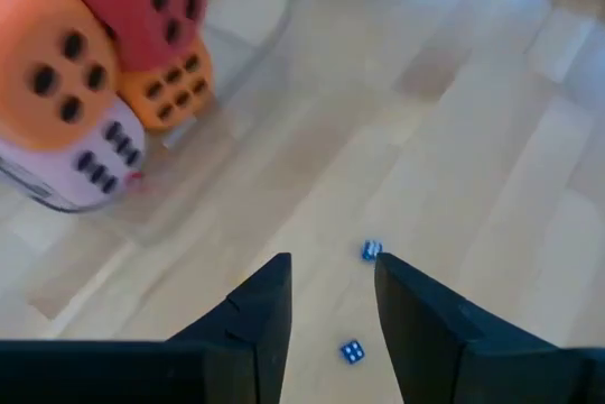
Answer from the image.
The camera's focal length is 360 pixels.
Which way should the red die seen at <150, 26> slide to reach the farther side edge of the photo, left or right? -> right
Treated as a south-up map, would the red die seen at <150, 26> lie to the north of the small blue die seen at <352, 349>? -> no
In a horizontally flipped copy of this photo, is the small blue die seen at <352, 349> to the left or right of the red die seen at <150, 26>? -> left
